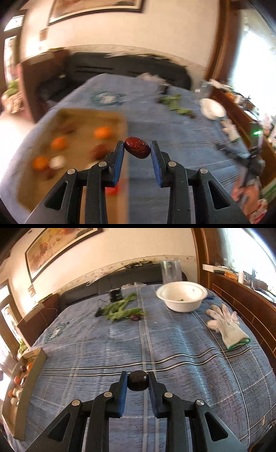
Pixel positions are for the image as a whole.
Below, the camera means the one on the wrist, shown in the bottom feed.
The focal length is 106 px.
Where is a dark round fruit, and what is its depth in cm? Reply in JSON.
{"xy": [137, 382], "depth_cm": 10.7}
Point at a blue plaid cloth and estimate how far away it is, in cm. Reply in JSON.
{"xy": [172, 340], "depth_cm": 18.9}
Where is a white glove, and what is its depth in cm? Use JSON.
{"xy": [226, 324], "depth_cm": 16.4}
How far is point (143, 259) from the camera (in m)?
1.01
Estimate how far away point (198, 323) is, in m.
0.21
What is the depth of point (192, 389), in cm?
12.4
